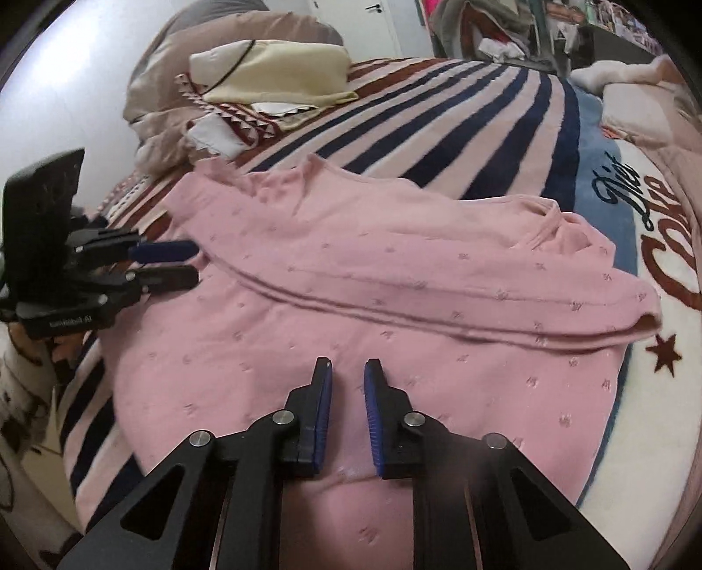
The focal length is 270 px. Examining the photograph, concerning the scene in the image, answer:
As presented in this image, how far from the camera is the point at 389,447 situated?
69mm

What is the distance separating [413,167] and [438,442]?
0.25m

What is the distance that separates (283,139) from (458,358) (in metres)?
0.42

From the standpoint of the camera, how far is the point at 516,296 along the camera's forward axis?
0.382ft

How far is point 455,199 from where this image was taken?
19.6 cm

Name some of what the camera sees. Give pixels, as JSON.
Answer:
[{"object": "blue-and-white panel bearing lettering", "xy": [649, 245]}]

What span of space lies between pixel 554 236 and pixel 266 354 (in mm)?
195

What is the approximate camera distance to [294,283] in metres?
0.15

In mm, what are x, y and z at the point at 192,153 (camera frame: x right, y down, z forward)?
(-282, -272, 393)

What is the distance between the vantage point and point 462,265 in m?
0.13

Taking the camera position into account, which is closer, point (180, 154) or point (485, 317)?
point (485, 317)

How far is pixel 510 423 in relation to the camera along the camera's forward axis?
3.53 inches

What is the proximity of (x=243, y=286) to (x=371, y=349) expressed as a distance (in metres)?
0.10

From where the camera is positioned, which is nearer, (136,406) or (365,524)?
(365,524)

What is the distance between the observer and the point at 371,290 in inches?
5.57

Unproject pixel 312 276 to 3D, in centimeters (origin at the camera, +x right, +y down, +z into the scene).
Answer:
(-1.8, -1.3, 15.5)

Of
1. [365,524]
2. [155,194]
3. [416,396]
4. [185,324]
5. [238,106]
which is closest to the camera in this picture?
[365,524]

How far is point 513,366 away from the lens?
0.10 metres
